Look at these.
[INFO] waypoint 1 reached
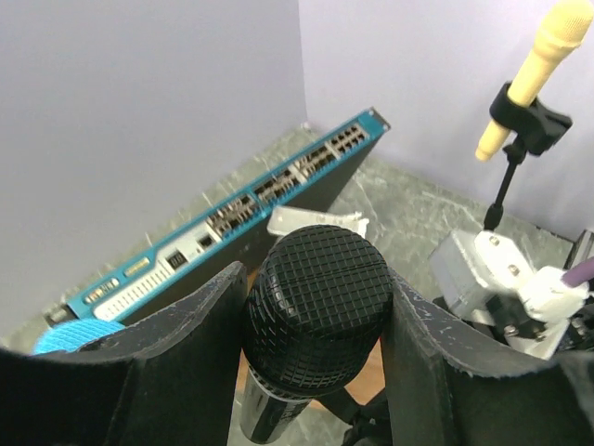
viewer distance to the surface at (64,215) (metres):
0.697
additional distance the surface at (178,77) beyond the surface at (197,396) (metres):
0.660
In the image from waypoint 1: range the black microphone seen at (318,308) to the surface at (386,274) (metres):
0.024
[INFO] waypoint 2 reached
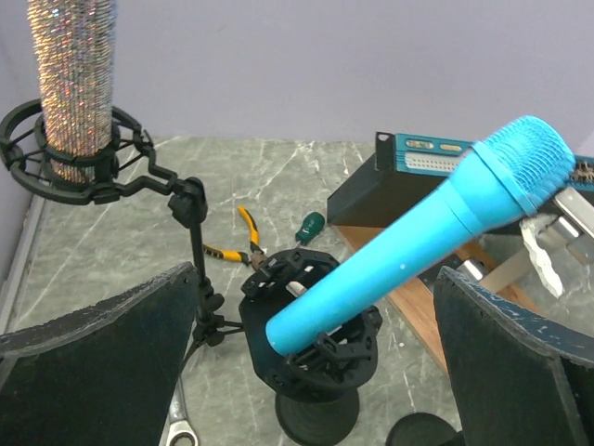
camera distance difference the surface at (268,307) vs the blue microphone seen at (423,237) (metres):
0.067
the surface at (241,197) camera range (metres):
0.717
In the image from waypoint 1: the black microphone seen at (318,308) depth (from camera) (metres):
0.103
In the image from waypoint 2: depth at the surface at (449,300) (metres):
0.126
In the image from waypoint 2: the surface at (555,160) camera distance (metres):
0.192
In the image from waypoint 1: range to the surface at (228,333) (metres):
0.107
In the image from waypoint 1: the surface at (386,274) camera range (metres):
0.115
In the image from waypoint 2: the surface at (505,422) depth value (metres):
0.083
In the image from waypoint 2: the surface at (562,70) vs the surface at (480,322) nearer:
surface at (480,322)
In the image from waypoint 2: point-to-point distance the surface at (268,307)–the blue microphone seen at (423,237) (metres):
0.126
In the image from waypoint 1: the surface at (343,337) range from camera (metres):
0.102
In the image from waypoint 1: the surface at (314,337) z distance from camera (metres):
0.101
